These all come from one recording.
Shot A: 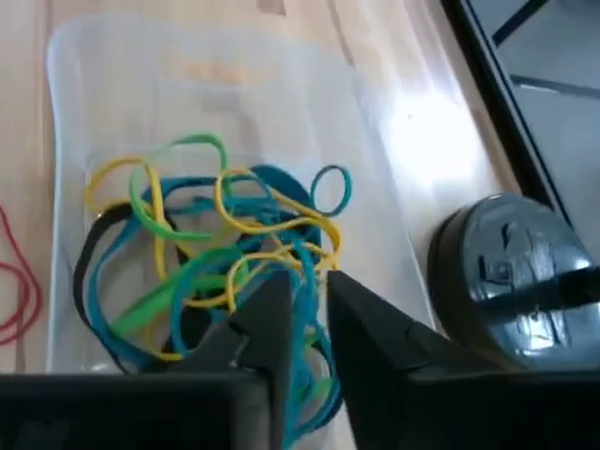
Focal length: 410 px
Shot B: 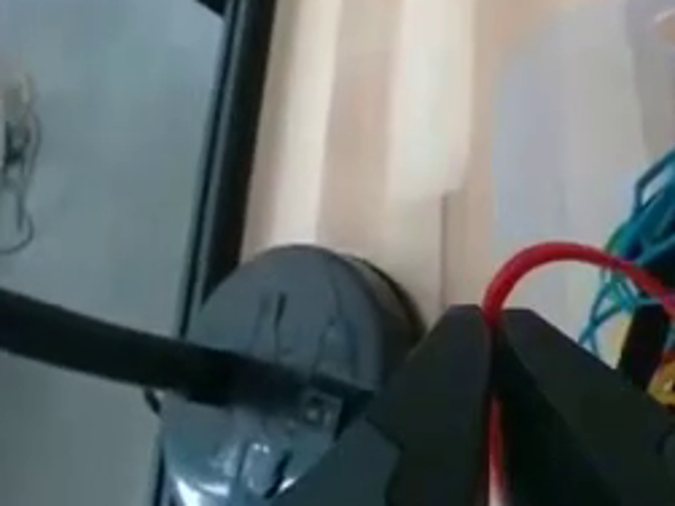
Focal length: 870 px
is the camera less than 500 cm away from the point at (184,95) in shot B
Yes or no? yes
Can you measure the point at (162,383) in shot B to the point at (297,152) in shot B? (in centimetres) Around 13.8 cm, point to point.
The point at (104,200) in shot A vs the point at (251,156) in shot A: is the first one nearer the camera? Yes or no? yes
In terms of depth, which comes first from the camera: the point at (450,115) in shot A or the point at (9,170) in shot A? The point at (9,170) in shot A, by the look of it.
